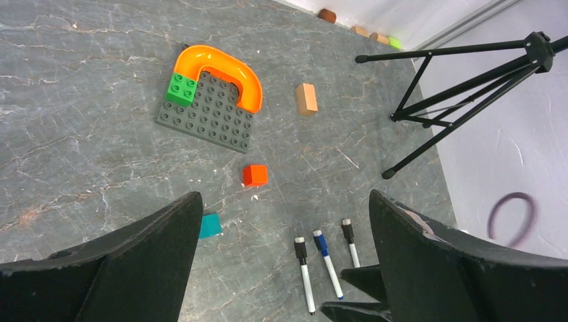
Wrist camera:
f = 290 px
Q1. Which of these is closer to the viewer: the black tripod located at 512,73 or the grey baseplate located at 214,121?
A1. the grey baseplate

